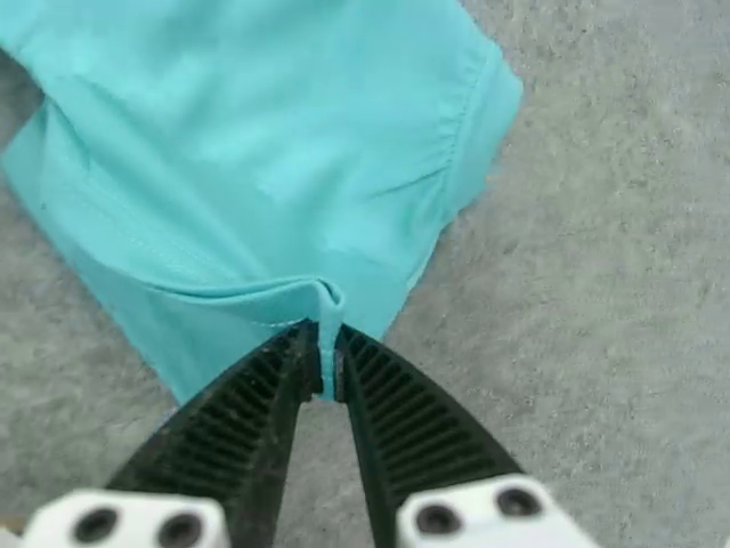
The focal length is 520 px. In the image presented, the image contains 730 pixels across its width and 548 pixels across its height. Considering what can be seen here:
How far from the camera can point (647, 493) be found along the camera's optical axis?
344 mm

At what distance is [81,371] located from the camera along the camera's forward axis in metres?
0.19

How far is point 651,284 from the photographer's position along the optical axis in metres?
0.33

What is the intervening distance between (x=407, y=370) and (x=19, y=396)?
144 millimetres

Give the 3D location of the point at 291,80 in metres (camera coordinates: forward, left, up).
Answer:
(0.202, 0.026, 0.072)

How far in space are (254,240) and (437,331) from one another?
0.11m

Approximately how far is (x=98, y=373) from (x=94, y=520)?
0.425 ft

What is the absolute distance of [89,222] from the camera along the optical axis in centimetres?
17.0

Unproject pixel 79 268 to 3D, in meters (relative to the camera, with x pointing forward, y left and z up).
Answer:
(0.176, 0.094, -0.001)

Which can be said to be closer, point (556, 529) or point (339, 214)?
point (556, 529)

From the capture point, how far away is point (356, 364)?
0.12 m

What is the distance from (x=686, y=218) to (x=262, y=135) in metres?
0.29

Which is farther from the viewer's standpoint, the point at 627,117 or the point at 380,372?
the point at 627,117

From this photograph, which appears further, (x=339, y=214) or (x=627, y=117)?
(x=627, y=117)

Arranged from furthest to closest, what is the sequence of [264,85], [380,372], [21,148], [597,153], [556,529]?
[597,153]
[264,85]
[21,148]
[380,372]
[556,529]

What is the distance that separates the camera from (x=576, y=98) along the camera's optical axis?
285 mm

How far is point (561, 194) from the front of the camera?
0.935 ft

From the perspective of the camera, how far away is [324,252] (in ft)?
0.68

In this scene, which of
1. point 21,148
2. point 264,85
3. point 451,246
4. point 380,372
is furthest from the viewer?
point 451,246

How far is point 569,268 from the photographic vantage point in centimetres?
29.3

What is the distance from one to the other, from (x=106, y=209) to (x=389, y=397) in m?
0.12

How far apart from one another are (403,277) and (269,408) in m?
0.13

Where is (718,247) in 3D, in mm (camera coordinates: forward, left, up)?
(358, -248, 13)
